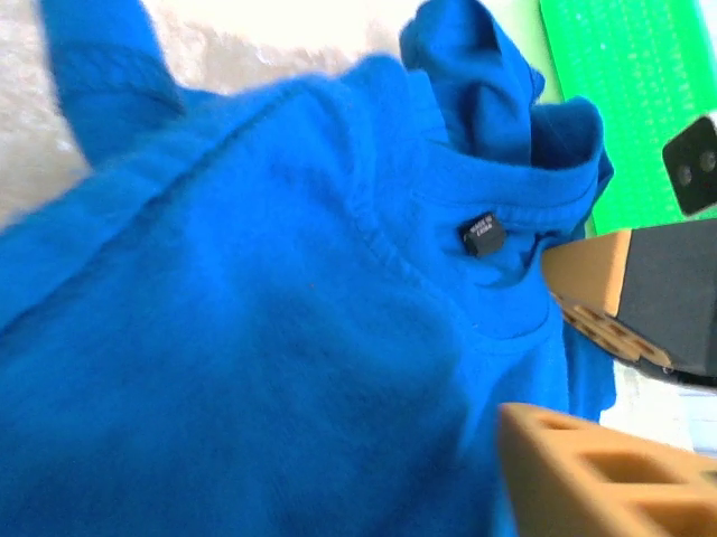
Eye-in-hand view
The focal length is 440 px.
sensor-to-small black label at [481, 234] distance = 153 millimetres.
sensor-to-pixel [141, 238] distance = 73 millimetres.
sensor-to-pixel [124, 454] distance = 70 millimetres.
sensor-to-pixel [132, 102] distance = 89 millimetres.
